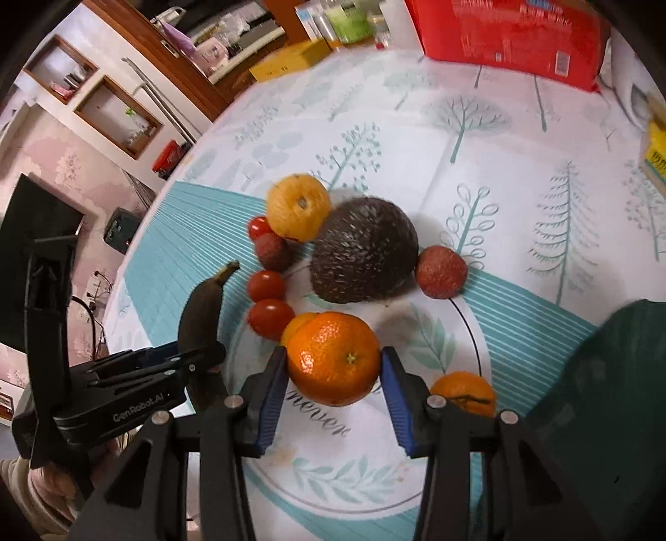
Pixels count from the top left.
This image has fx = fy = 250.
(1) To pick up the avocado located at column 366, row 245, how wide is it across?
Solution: 6.0 centimeters.
